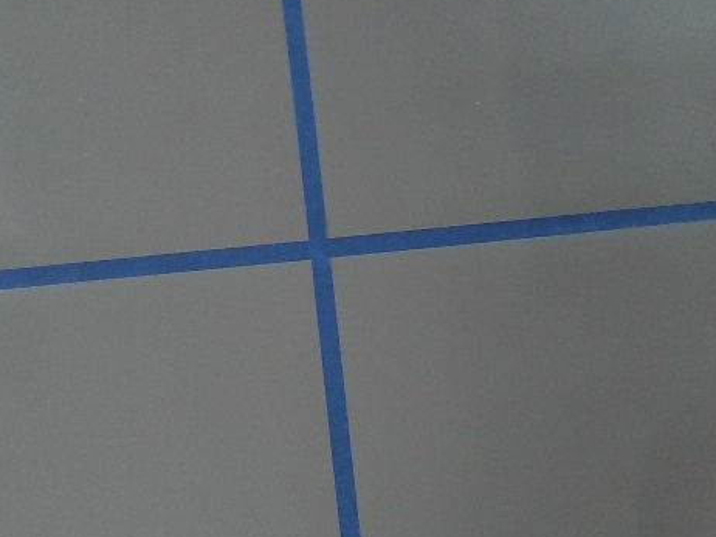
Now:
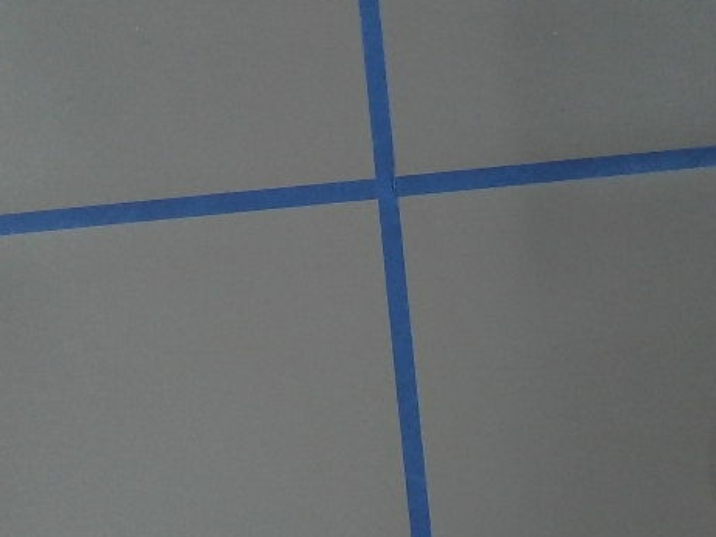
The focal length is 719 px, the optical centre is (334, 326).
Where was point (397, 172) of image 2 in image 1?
[329, 234]
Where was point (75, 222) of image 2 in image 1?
[17, 283]
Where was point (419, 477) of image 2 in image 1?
[352, 531]
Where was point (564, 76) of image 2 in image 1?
[488, 143]
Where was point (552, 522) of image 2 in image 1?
out of view
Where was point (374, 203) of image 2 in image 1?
[307, 263]
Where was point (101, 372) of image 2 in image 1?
[40, 428]
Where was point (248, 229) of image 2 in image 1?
[185, 289]
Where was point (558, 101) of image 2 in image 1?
[482, 166]
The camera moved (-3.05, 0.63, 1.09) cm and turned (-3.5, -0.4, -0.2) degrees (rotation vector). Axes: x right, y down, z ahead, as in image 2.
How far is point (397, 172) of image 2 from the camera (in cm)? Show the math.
Same point in image 1: (329, 234)
Lens distortion: small
Without the rotation = (329, 234) rotated by (3.5, 0.4, 0.2) degrees = (334, 189)
Disparity in x = 334 - 397 = -63 px
Pixels from centre = 334 - 334 = 0 px
Depth = (focal length * move right - pixels from centre * move ahead) / disparity = (719 * (-3.05) - 0 * 1.09) / (-63) = (-2192.95 - 0) / (-63) = -2192.95 / (-63) = 34.8 cm
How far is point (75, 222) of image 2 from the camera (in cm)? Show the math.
Same point in image 1: (17, 283)
Lens distortion: small
Without the rotation = (17, 283) rotated by (3.5, 0.4, 0.2) degrees = (21, 238)
Disparity in x = 21 - 75 = -54 px
Pixels from centre = 21 - 334 = -313 px
Depth = (focal length * move right - pixels from centre * move ahead) / disparity = (719 * (-3.05) - (-313) * 1.09) / (-54) = (-2192.95 - (-341.17)) / (-54) = -1851.78 / (-54) = 34.3 cm
